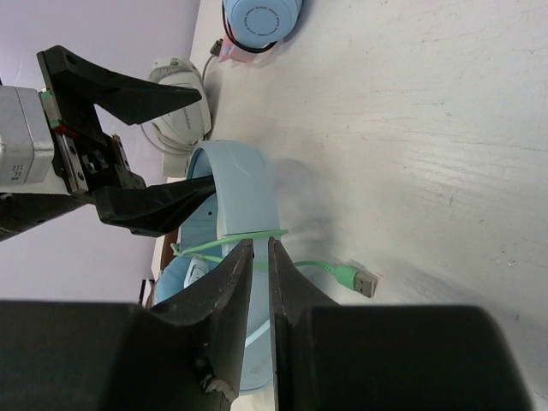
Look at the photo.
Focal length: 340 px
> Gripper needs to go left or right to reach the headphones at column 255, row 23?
left
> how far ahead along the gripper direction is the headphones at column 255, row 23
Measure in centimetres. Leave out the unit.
26.1
